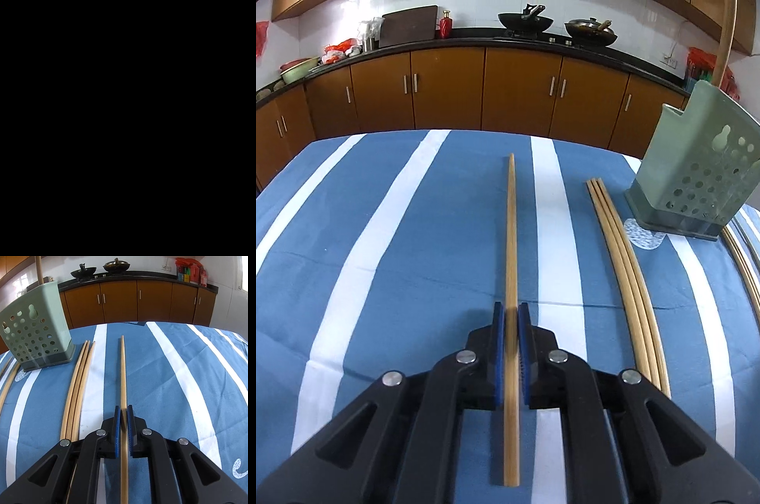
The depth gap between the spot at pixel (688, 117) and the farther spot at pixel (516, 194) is 3.3 inches.
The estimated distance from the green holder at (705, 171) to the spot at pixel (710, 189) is 1.0 inches.
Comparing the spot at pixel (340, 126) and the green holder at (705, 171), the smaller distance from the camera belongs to the green holder at (705, 171).
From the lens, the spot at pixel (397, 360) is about 4.1 inches away.
